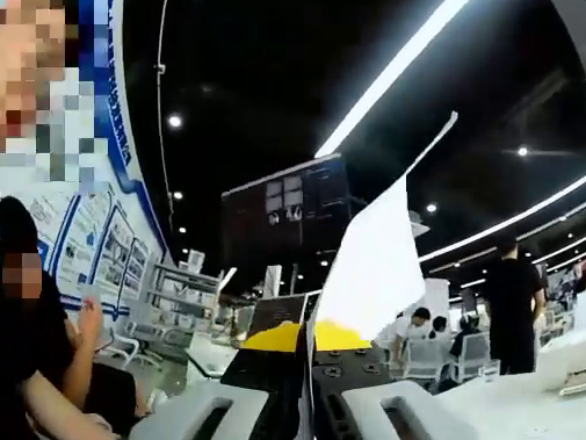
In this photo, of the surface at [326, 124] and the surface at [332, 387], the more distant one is the surface at [326, 124].
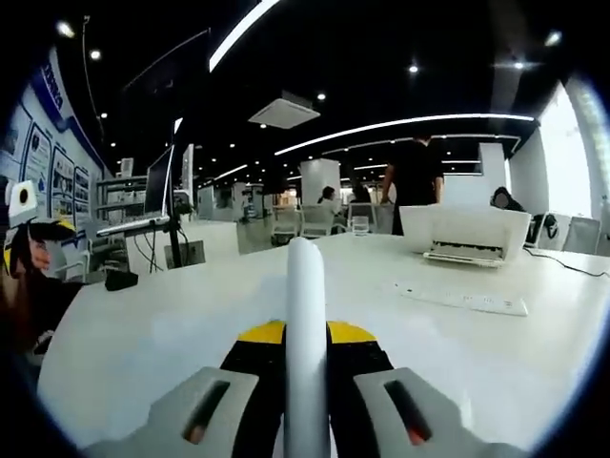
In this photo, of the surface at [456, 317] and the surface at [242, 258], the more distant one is the surface at [242, 258].
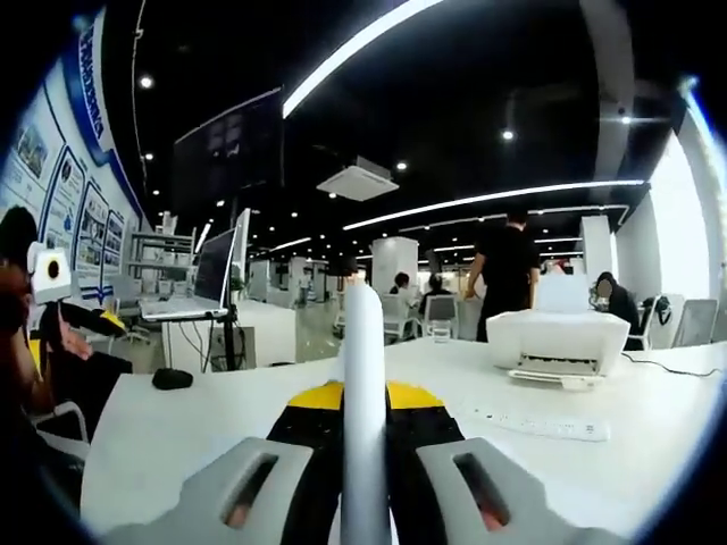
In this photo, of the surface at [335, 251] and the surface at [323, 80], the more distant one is the surface at [335, 251].
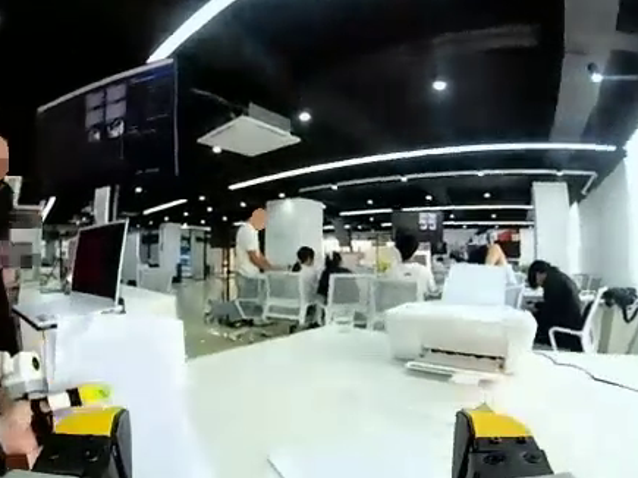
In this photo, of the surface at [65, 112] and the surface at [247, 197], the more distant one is the surface at [247, 197].
